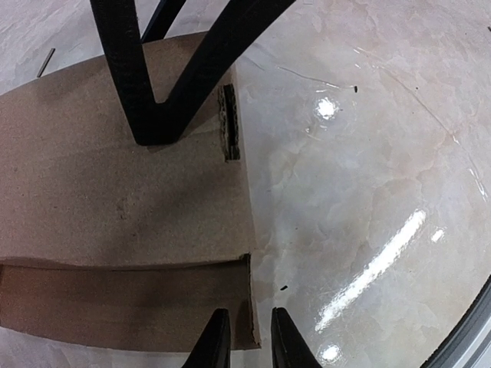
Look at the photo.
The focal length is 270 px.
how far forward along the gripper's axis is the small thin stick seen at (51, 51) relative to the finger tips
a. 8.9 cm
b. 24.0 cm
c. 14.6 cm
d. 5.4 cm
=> c
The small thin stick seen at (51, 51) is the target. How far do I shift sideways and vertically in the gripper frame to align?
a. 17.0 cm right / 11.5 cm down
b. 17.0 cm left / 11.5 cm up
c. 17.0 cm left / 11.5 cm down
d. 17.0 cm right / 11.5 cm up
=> b
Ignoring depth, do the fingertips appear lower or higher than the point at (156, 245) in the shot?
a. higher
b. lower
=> b
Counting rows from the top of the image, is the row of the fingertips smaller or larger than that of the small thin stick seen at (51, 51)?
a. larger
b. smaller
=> a
